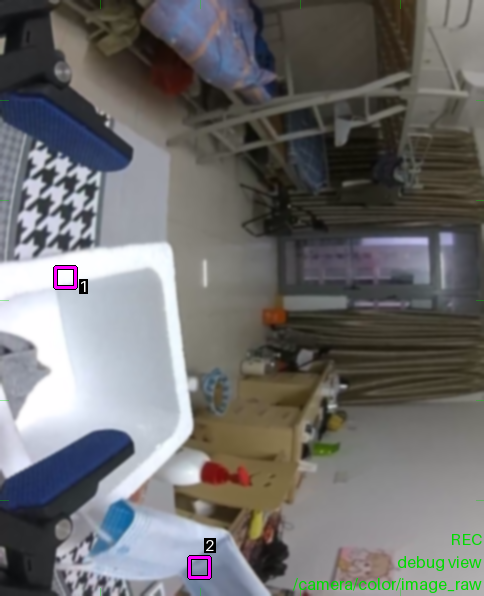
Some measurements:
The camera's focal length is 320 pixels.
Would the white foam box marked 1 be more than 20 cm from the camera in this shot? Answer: no
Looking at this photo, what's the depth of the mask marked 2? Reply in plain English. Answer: Around 13.8 cm.
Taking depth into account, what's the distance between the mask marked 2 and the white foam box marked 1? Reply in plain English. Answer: It comes to 18.5 cm.
